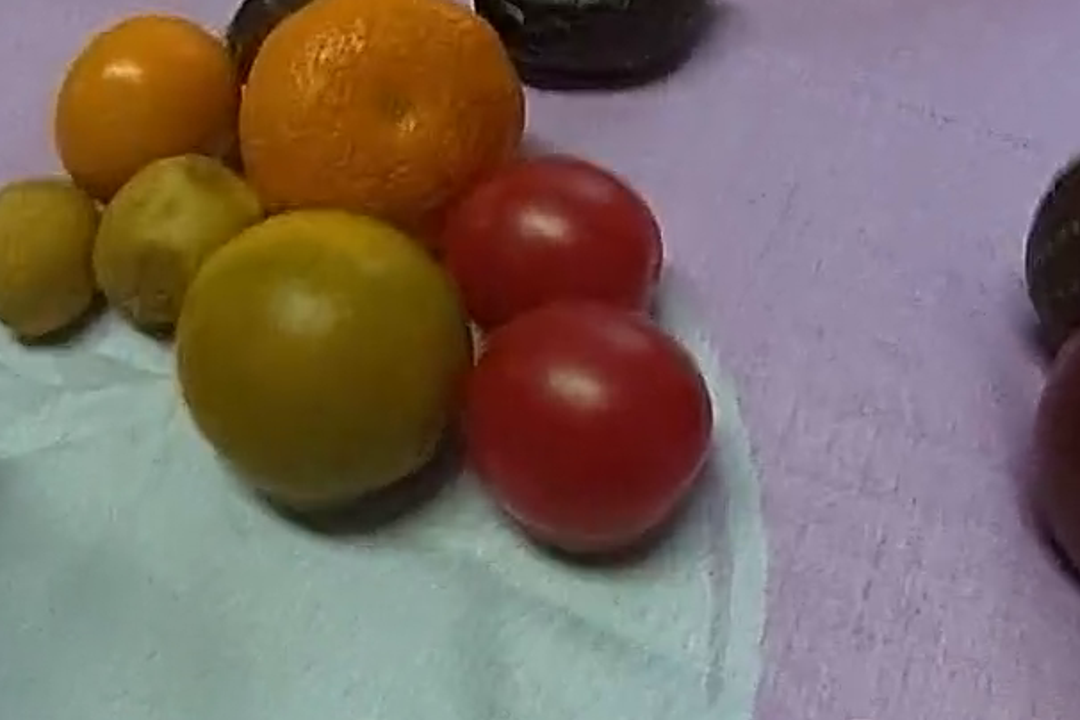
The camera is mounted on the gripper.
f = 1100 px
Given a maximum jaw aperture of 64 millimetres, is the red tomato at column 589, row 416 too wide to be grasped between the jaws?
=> No
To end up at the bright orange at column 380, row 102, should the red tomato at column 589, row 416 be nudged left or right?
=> Left
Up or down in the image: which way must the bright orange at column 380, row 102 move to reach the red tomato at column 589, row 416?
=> Down
